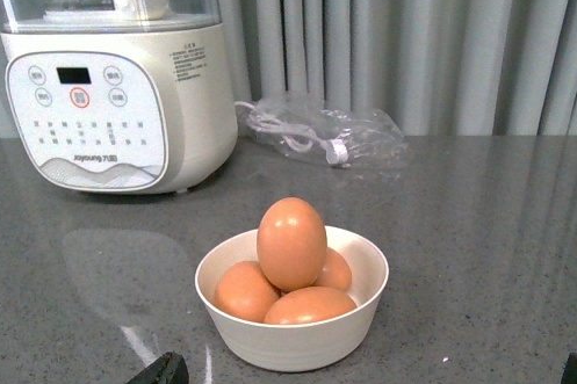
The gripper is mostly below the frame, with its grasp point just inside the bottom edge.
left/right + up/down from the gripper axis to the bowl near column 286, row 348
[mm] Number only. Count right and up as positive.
(-31, -98)
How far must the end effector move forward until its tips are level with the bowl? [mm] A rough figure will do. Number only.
119
